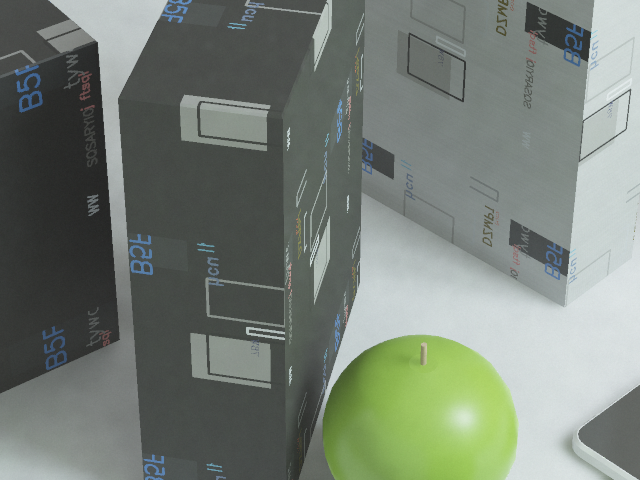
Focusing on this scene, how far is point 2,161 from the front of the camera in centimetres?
89.0

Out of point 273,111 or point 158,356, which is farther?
point 158,356

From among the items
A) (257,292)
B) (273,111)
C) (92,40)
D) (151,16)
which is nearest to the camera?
(273,111)

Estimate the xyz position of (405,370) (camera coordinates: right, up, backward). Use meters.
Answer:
(0.035, -0.053, -0.862)

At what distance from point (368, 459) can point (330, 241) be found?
0.109 metres

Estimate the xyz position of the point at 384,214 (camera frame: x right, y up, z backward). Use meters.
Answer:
(0.033, 0.013, -1.068)

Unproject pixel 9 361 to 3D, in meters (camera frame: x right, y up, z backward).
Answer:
(-0.140, -0.055, -0.954)

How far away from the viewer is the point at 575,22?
918mm

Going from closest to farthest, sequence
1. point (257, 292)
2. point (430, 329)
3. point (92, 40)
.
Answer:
point (257, 292) < point (92, 40) < point (430, 329)

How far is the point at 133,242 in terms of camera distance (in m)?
0.824

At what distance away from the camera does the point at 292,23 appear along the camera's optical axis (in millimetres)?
822

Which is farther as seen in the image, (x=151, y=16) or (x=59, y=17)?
(x=151, y=16)

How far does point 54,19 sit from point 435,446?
0.244m

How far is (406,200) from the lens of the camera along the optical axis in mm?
1058

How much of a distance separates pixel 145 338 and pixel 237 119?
12.1 cm

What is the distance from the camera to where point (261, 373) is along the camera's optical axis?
33.54 inches

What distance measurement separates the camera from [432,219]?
1051mm

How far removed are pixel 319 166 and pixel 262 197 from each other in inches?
2.86

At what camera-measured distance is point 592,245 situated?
3.290 feet

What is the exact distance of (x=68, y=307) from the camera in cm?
95.9

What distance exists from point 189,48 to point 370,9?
0.720 ft

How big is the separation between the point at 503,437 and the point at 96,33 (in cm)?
44.0

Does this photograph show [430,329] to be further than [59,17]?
Yes
